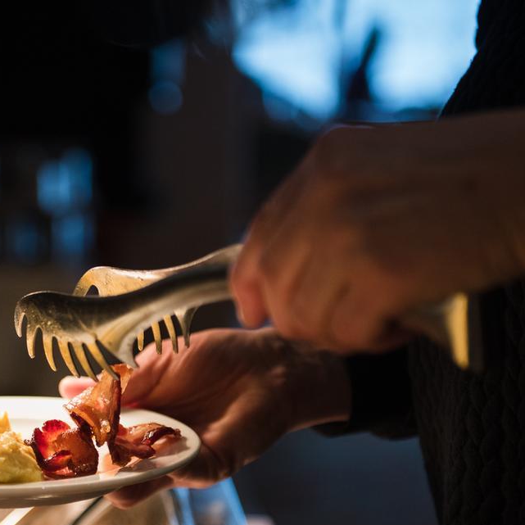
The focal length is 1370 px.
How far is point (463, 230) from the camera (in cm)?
61.8
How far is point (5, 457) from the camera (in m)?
0.81
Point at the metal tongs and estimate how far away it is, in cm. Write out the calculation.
Pixel: (175, 307)
Endpoints: (15, 310), (474, 317)
Span in pixels = sqrt((474 - 15)^2 + (317 - 310)^2) = 459 px
Actual span: about 24.9 cm
Distance from the camera = focal length * actual span / span in pixels = 1370 * 24.9 / 459 = 74.3 cm
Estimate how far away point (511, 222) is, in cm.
62.1
